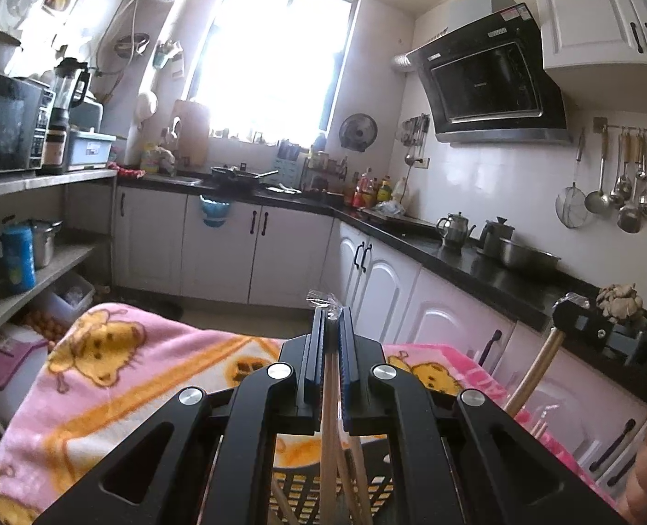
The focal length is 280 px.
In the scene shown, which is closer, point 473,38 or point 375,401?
point 375,401

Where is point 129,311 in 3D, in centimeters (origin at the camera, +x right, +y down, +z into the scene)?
(-36.0, 9.5, 43.1)

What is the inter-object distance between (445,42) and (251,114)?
1.409 meters

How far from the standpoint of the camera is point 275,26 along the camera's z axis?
1643 mm

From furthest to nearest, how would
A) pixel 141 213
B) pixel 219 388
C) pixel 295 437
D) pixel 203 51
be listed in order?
pixel 203 51, pixel 141 213, pixel 219 388, pixel 295 437

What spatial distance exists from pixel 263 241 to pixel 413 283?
0.897 meters

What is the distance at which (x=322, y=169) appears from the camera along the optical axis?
1.930 meters

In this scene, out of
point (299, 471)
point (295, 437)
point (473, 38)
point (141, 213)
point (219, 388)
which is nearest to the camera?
point (299, 471)

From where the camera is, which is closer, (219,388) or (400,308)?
(219,388)

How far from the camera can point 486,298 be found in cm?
57.4

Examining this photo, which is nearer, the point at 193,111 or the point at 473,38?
the point at 473,38

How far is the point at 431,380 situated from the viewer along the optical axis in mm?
473

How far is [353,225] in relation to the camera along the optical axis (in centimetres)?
133.0

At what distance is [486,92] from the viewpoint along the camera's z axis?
981 millimetres

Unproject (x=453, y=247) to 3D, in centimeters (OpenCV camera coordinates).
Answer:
(51.2, -5.7, 103.2)

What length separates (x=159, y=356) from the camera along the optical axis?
37.7cm

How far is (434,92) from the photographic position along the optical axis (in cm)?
130.6

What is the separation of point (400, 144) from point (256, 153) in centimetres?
106.7

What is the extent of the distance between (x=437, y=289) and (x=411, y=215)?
1.148 meters

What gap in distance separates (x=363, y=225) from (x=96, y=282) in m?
1.413

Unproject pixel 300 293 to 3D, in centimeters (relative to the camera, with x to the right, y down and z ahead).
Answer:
(-13.5, 18.4, 167.4)

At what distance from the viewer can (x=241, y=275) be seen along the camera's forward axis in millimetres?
1538

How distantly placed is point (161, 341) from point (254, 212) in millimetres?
1109
